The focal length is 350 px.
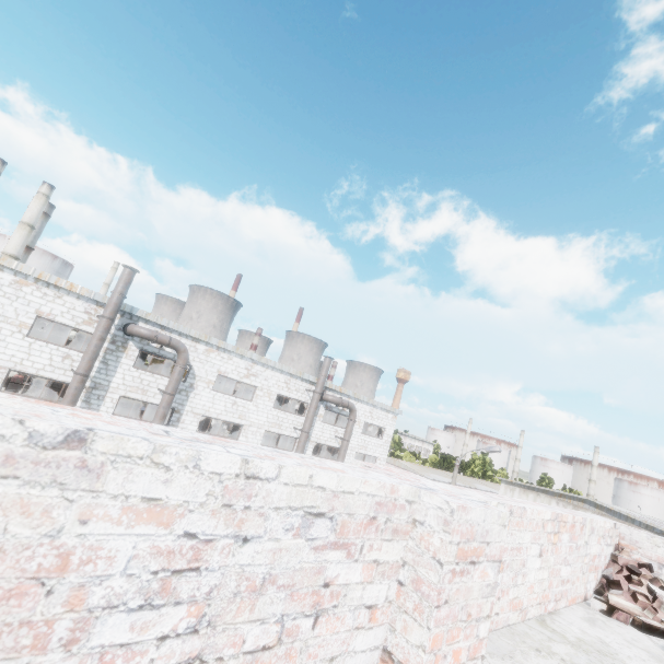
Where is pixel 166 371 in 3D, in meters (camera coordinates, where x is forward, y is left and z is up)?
(29.75, 14.16, -3.46)

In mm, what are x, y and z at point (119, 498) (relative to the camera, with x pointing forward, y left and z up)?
(910, 559, -440)

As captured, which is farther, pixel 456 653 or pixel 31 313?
pixel 31 313

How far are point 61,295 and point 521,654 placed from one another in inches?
788

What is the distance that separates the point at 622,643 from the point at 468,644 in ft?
7.21

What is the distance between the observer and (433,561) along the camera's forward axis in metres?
1.57

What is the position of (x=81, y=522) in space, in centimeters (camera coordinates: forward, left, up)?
(86, 62, -48)

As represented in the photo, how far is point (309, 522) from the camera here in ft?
4.29

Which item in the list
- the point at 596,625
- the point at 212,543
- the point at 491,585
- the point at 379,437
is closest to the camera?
the point at 212,543

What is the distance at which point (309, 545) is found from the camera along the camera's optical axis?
1.31m

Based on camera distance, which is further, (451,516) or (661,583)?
(661,583)

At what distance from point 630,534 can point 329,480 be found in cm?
512

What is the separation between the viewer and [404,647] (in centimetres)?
152

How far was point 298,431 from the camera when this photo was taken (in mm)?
24865

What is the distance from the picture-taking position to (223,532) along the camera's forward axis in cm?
109

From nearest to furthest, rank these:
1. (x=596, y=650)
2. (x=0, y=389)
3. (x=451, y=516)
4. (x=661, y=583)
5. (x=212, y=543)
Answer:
(x=212, y=543) < (x=451, y=516) < (x=596, y=650) < (x=661, y=583) < (x=0, y=389)

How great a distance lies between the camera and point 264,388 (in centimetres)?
2306

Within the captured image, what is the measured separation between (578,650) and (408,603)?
186 cm

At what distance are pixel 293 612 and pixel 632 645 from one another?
131 inches

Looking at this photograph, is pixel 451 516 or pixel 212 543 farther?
pixel 451 516

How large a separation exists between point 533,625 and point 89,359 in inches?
721

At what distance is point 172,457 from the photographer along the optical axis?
3.25ft

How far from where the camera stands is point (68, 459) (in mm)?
839
